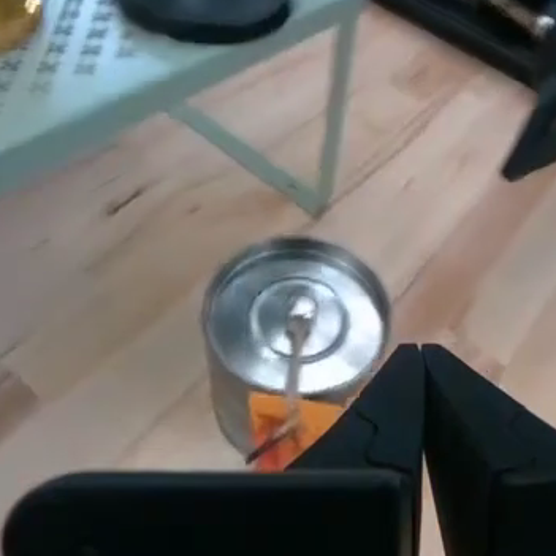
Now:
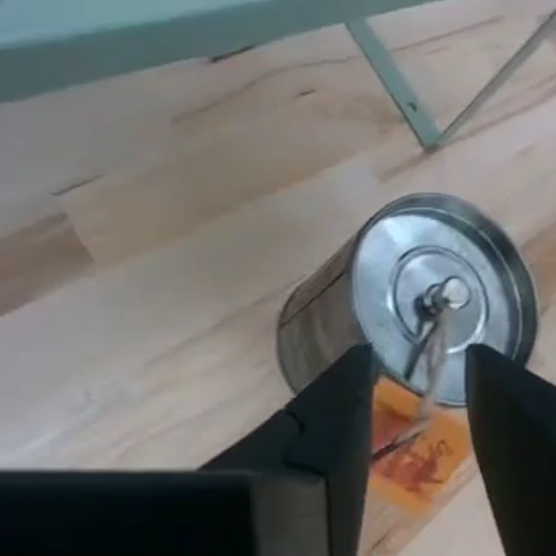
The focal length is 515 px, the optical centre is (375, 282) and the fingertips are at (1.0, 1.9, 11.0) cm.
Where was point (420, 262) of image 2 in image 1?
[270, 294]
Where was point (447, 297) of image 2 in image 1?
[295, 313]
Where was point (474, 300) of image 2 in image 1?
[324, 304]
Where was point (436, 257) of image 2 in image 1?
[282, 287]
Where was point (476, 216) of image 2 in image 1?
[298, 241]
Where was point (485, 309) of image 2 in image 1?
[340, 308]
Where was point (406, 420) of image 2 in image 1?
[280, 419]
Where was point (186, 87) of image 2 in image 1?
[91, 240]
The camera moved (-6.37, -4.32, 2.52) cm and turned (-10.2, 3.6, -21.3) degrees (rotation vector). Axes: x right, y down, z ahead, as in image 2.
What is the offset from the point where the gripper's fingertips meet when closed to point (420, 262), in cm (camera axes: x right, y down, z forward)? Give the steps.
Match in image 1: (270, 294)
Lens distortion: small
Corrected for the turn = (270, 294) rotated by (10.2, -3.6, 21.3) degrees = (254, 157)
Shift in x = 254 − 420 = -166 px
Pixels from centre = 254 − 375 = -121 px
Depth = (focal length × move right − pixels from centre × move ahead) / shift = (515 × (-6.37) − (-121) × 2.52) / (-166) = (-3280.55 − (-304.92)) / (-166) = -2975.63 / (-166) = 17.9 cm
Right of the camera = (x − centre x) × depth / focal length = (420 − 375) × 17.9 / 515 = 1.6 cm
Down from the camera = (y − centre y) × depth / focal length = (262 − 282) × 17.9 / 515 = -0.7 cm
Offset = (right, down, depth) − fingertips = (1.6, -0.7, 17.9) − (1.0, 1.9, 11.0) = (0.6, -2.6, 6.9) cm
Would closing now pinch that exact spot? no
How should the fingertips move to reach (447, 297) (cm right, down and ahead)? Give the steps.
Match in image 1: (295, 313)
Lens distortion: small
Corrected for the turn = (295, 313) rotated by (10.2, -3.6, 21.3) degrees = (272, 185)
Shift in x = 272 − 447 = -175 px
Pixels from centre = 272 − 375 = -103 px
Depth = (focal length × move right − pixels from centre × move ahead) / shift = (515 × (-6.37) − (-103) × 2.52) / (-175) = (-3280.55 − (-259.56)) / (-175) = -3020.99 / (-175) = 17.3 cm
Right of the camera = (x − centre x) × depth / focal length = (447 − 375) × 17.3 / 515 = 2.4 cm
Down from the camera = (y − centre y) × depth / focal length = (297 − 282) × 17.3 / 515 = 0.5 cm
Offset = (right, down, depth) − fingertips = (2.4, 0.5, 17.3) − (1.0, 1.9, 11.0) = (1.4, -1.4, 6.3) cm
Would closing now pinch that exact spot? no
